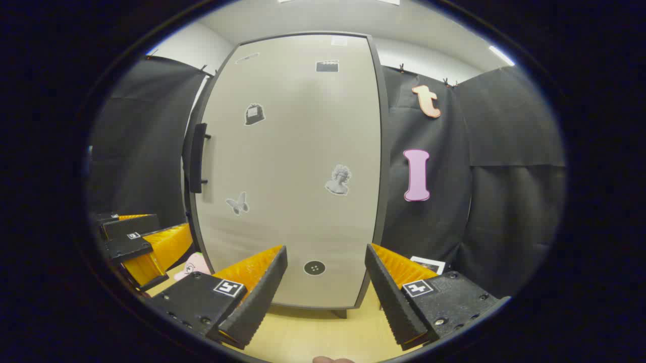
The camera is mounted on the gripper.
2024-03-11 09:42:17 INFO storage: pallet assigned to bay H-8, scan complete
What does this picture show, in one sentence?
It shows a pale door-like panel decorated with grey pictures, set between black curtains, with black and yellow gripper fingers in the foreground.
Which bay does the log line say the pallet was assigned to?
Bay H-8
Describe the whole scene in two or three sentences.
A wide fisheye view shows a pale, dark-edged panel like a door, with a black handle on its left and several grey stickers or cutouts on it, including a bust and a butterfly. Black curtains hang on both sides, and a peach letter t and a pink letter I are on the right-hand one. Black and yellow gripper parts with square markers reach in from the bottom.
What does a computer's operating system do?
It manages the computer's hardware and lets other programs run on it.
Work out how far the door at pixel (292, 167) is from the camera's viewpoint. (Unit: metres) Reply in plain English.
About 0.257 m from the camera.
